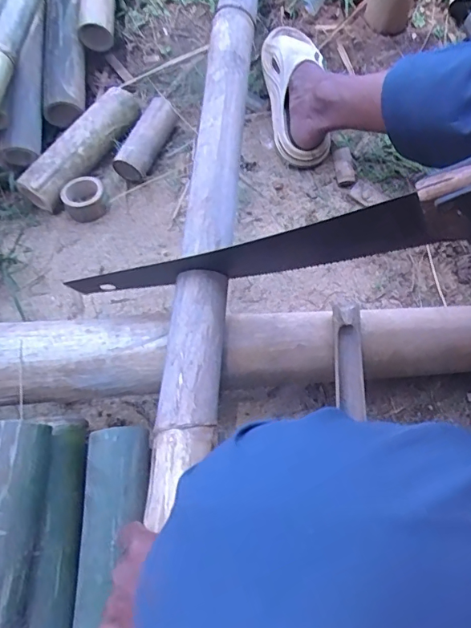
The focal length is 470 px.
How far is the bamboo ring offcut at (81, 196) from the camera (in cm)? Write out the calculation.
Edge pixels: (60, 199), (107, 199)
True span ≈ 7.5 cm
Span in the image = 107 − 60 = 47 px
Depth = focal length × true span ÷ span in the image = 470 × 7.5 ÷ 47 = 75.0 cm
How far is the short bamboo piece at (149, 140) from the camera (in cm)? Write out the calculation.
Edge pixels: (170, 103), (122, 177)
True span ≈ 14.9 cm
Span in the image = √((170 − 122)² + (177 − 103)²) = 88 px
Depth = focal length × true span ÷ span in the image = 470 × 14.9 ÷ 88 = 79.6 cm
